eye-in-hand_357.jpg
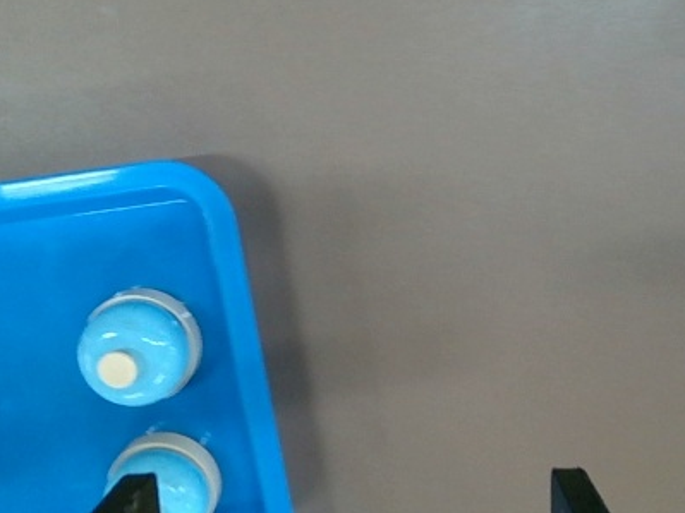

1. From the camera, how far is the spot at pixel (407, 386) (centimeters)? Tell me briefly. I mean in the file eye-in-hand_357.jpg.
38.6 centimetres.
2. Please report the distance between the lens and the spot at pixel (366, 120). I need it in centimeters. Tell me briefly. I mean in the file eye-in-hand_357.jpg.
35.3 centimetres from the camera.
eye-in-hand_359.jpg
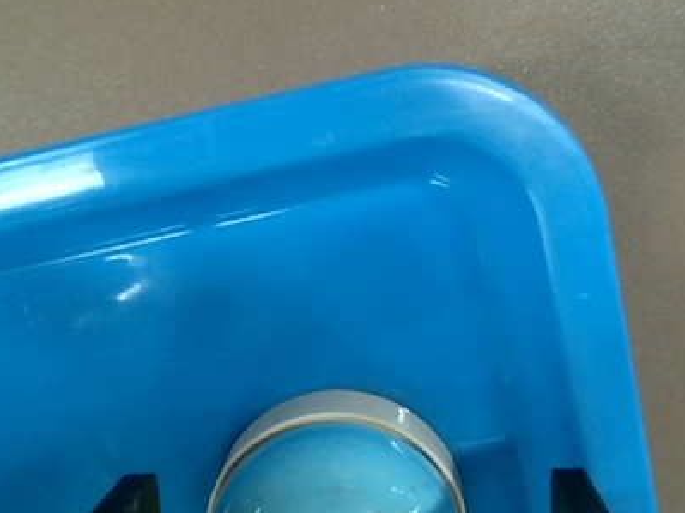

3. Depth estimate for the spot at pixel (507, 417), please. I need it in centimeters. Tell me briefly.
It's roughly 16.6 centimetres from the lens.
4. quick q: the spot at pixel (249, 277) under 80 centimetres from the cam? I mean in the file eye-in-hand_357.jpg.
yes
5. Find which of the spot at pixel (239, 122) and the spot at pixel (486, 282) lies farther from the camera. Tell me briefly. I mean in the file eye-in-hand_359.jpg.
I'd go with the spot at pixel (486, 282).
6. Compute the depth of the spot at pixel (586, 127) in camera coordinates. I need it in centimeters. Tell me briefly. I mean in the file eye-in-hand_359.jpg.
The depth is 15.5 centimetres.
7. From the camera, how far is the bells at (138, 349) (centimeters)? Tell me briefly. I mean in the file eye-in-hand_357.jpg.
It's 35.7 centimetres away.
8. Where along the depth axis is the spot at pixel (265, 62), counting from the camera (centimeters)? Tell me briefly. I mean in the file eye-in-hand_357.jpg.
35.1 centimetres from the camera.
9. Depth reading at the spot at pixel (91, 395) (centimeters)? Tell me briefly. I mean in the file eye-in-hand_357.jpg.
It's 40.6 centimetres away.
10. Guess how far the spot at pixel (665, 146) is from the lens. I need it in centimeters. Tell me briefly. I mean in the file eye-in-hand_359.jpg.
Its depth is about 15.4 centimetres.
